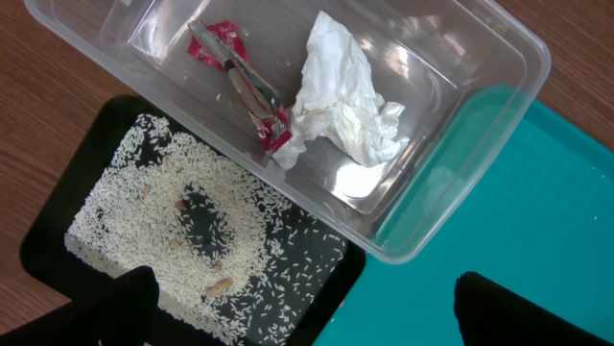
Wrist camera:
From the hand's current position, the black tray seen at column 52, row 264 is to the left.
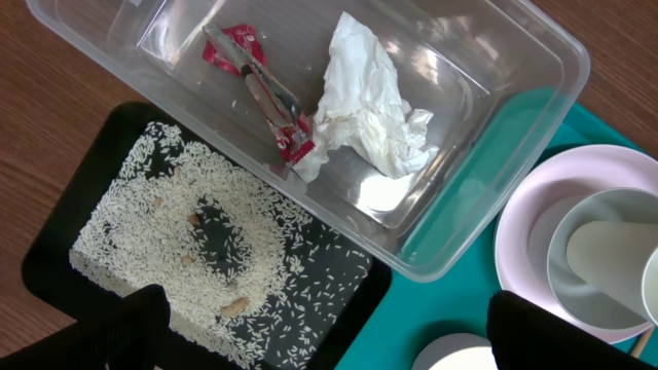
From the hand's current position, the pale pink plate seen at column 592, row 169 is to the right.
